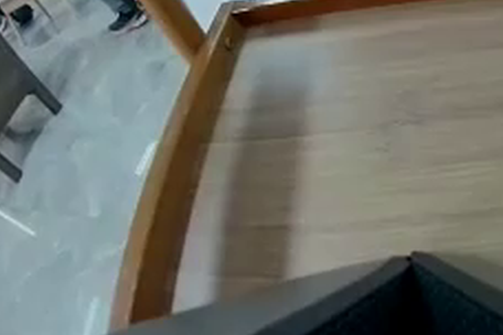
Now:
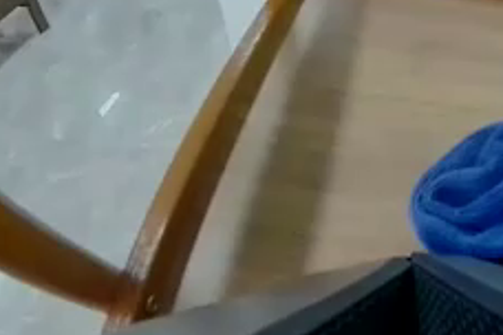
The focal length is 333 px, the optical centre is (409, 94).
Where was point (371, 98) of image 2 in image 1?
[328, 226]
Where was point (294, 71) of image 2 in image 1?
[224, 201]
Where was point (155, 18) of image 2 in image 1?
[159, 71]
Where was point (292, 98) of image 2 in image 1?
[225, 247]
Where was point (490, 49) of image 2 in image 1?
[494, 88]
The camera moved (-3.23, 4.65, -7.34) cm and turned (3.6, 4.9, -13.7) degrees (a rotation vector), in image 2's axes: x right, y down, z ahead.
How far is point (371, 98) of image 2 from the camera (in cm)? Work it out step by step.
Same point in image 1: (328, 226)
Lens distortion: too large to triangulate
Depth ≈ 18.9 cm
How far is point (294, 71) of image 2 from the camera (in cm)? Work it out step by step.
Same point in image 1: (224, 201)
Lens distortion: too large to triangulate
Depth ≈ 19.5 cm
